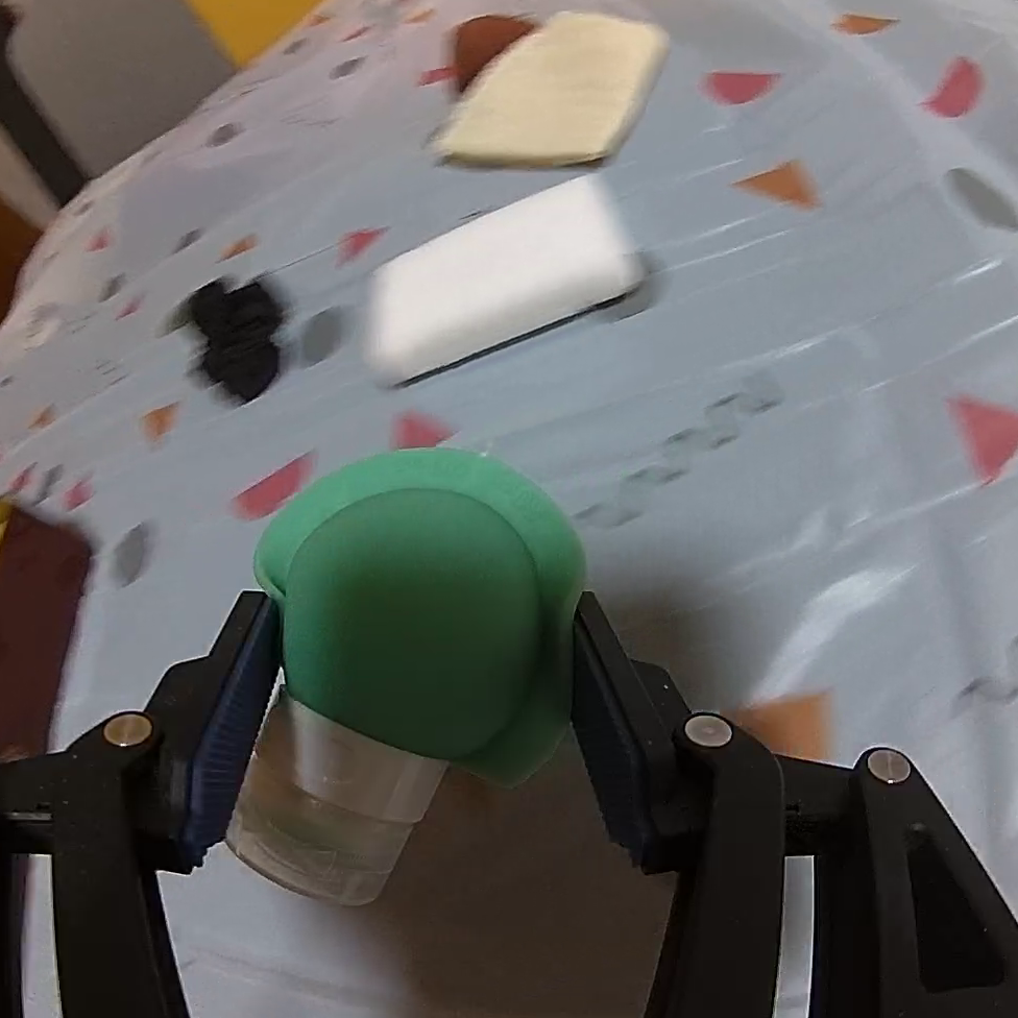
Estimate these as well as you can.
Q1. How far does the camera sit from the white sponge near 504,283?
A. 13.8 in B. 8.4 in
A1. B.

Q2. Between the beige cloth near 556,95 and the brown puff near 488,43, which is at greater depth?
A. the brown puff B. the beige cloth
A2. A.

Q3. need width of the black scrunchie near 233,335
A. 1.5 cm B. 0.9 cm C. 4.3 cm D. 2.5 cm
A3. C.

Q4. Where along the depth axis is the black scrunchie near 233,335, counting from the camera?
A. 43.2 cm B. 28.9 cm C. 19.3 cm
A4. B.

